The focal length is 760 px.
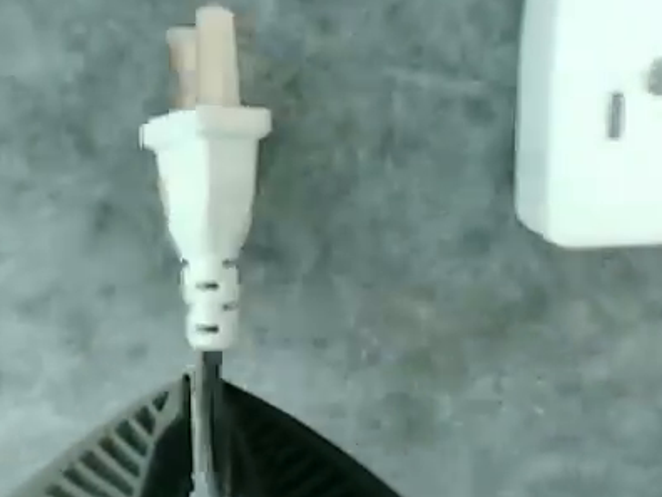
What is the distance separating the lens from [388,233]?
14.9 cm

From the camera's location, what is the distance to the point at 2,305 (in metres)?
0.153

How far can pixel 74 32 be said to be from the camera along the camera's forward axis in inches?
5.51

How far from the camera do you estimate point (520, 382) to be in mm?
151

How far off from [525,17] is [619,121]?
0.085 ft

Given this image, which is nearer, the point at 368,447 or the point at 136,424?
the point at 136,424

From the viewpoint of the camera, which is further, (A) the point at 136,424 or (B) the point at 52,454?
(B) the point at 52,454

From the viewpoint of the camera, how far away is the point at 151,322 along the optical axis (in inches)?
6.10

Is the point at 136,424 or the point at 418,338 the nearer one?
the point at 136,424

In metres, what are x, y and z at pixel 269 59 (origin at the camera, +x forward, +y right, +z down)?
(0.141, -0.011, -0.035)

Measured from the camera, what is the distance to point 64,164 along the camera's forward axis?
0.146 m

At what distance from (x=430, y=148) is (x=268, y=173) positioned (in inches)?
1.21

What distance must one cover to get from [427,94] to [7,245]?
0.088 metres

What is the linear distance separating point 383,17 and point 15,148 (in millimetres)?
74

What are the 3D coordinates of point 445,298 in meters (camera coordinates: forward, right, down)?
(0.149, 0.022, 0.010)

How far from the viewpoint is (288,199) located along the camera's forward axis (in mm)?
148

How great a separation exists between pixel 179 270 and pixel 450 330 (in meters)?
0.055

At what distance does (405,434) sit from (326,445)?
49 mm

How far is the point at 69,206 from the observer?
14.8 cm

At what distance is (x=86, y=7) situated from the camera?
139mm

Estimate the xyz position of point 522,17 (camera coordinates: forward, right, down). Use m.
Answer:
(0.140, 0.033, -0.041)
